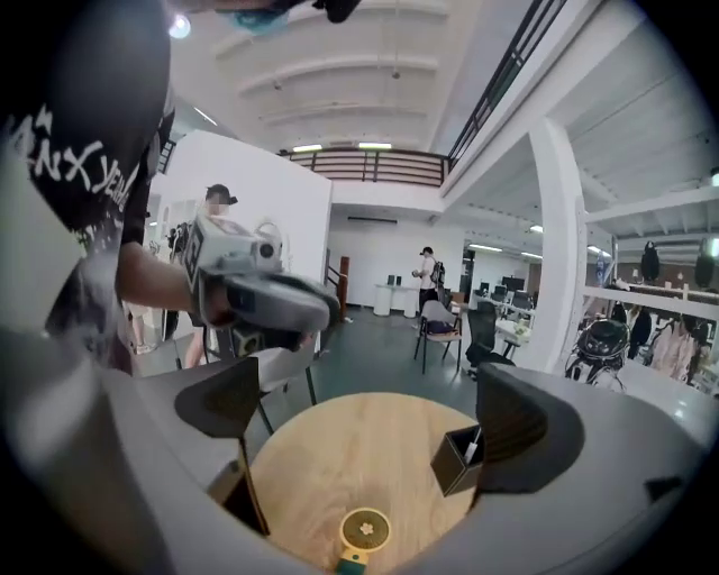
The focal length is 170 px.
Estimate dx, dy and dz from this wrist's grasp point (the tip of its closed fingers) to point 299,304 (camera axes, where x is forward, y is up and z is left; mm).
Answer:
(12, 37, 37)

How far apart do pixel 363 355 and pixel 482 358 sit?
5.110ft

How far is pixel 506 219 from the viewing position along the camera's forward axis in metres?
2.881

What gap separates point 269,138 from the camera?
5.358 m

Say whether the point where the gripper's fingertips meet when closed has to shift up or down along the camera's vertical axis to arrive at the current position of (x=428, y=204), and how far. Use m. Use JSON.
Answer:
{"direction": "up", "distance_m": 1.626}

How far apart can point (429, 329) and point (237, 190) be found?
301.9 centimetres

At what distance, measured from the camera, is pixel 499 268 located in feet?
16.044

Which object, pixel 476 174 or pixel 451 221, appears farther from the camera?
pixel 451 221

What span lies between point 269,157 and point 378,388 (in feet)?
9.712

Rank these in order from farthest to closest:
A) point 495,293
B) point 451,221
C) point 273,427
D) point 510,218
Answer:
1. point 495,293
2. point 451,221
3. point 510,218
4. point 273,427

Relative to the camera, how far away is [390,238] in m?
4.460

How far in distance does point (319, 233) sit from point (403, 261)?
121.97 inches

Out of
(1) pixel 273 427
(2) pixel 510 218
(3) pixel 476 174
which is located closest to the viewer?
(1) pixel 273 427

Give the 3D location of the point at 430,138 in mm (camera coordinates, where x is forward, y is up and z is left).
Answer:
(3948, 4300, -2080)

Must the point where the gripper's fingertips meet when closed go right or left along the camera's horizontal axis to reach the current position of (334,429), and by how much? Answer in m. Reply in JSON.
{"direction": "left", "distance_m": 0.062}

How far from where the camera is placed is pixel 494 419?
70mm

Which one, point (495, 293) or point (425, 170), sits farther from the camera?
point (495, 293)

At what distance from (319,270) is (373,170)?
2808mm

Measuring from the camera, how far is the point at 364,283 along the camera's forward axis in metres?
4.701

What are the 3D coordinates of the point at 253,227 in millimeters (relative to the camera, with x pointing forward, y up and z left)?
(1845, 691, 1322)

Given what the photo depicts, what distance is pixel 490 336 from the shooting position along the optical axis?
1947 mm

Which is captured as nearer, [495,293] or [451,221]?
[451,221]

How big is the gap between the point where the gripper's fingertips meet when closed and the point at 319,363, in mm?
2088

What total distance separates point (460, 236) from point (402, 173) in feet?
7.774

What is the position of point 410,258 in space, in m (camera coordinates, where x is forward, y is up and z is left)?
(4.442, 0.660, -1.337)

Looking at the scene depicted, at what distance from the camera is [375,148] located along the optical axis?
10.493ft

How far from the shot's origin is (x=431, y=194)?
3.071 metres
